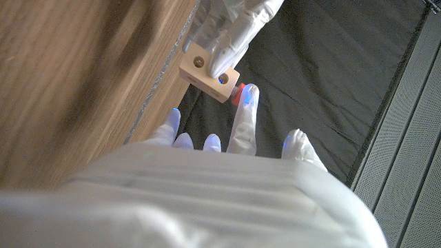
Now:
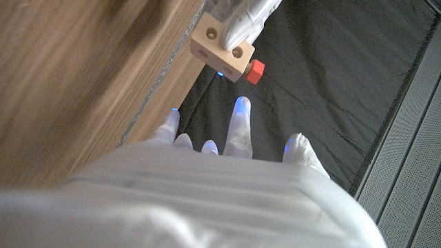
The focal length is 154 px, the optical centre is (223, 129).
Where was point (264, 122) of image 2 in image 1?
[259, 123]
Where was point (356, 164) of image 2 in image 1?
[351, 157]
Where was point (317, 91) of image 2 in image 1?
[310, 89]
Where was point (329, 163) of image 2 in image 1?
[324, 158]
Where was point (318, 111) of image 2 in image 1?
[312, 108]
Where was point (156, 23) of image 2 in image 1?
[144, 43]
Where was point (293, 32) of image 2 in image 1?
[284, 30]
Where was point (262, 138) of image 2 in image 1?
[258, 138]
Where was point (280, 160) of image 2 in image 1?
[279, 156]
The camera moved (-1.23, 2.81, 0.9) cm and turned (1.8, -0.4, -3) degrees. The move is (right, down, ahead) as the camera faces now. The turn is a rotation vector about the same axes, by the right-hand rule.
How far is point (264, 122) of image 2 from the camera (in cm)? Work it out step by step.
Match in image 1: (259, 123)
Lens distortion: small
With the camera's turn undone = (259, 123) rotated by (-1.8, 0.4, 3) degrees = (260, 130)
Disparity in y = 130 - 122 = 8 px, too small to triangulate
Estimated depth ≈ 62.9 cm
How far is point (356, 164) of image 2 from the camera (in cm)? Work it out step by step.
Match in image 1: (351, 157)
Lens distortion: small
With the camera's turn undone = (351, 157) rotated by (-1.8, 0.4, 3) degrees = (352, 169)
Disparity in y = 169 - 164 = 5 px, too small to triangulate
Estimated depth ≈ 67.4 cm
